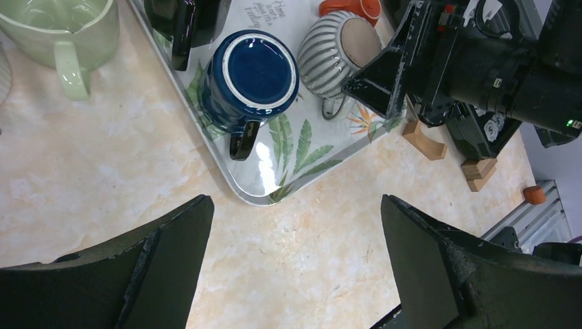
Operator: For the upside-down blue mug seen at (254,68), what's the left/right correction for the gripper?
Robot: Left by 1.5 in
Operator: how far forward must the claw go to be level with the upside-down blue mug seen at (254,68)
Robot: 6.3 in
